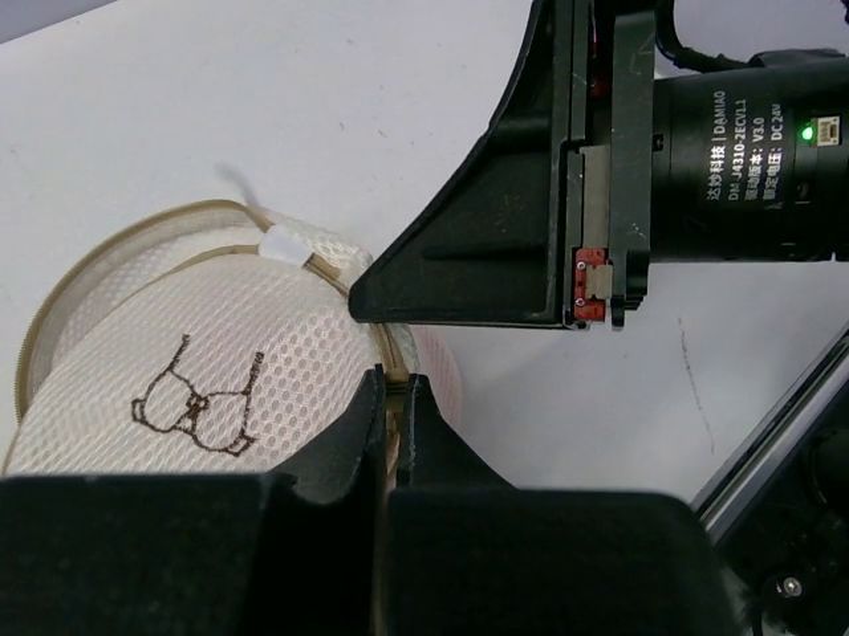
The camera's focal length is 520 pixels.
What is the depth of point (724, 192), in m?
0.138
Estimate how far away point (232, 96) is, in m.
0.480
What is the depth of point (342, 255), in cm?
20.8
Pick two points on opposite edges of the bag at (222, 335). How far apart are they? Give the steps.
Physical span ≈ 23.1 cm
Edges: (27, 338), (434, 333)
Apparent span = √((434 − 27)² + (338 − 333)²) = 407 px
